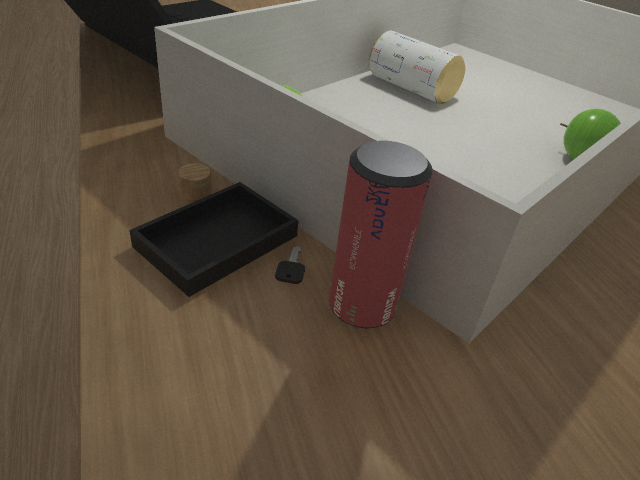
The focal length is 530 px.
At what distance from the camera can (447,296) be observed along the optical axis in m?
0.395

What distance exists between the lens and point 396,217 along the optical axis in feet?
1.092

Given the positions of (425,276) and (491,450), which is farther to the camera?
(425,276)

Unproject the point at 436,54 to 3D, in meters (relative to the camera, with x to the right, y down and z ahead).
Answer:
(0.153, -0.244, 0.701)

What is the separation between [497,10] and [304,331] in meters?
0.722

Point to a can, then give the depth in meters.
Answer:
(377,231), 0.340 meters

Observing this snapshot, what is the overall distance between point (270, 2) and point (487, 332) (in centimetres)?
86.8

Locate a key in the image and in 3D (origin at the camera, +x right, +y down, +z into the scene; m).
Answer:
(291, 269), at (-0.024, 0.024, 0.441)

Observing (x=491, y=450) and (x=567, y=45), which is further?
(x=567, y=45)

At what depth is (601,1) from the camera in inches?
152.49

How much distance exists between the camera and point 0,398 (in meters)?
1.044

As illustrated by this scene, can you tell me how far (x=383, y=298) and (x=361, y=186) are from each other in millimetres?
93

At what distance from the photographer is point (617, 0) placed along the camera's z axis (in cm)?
387.4

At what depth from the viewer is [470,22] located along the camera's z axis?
91.5 centimetres

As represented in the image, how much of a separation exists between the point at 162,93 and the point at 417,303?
351 millimetres

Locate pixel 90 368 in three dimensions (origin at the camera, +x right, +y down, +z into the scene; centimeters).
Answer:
(-15.2, 8.5, 35.1)

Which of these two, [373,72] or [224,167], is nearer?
[224,167]

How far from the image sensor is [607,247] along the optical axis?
0.512 m

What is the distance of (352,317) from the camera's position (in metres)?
0.392
